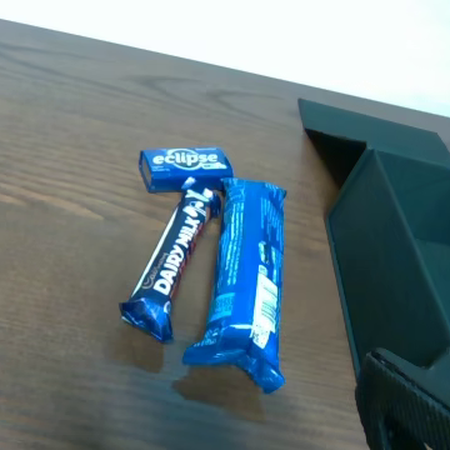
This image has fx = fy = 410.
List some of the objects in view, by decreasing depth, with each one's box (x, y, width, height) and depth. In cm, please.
1. blue gum pack: [139, 148, 95, 44]; 34.2 cm
2. blue snack package: [120, 189, 99, 153]; 24.1 cm
3. blue snack package: [182, 179, 104, 215]; 22.3 cm

